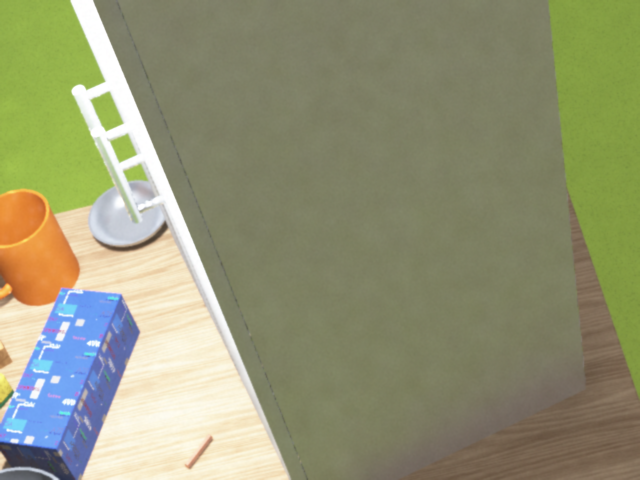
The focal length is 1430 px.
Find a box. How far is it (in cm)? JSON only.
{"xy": [69, 383], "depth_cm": 147.9}
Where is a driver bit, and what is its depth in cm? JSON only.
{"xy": [198, 451], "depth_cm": 147.4}
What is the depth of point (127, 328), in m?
1.566
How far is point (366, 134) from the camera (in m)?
1.069
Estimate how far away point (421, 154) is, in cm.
110.8
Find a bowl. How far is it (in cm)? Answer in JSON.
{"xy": [116, 219], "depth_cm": 171.3}
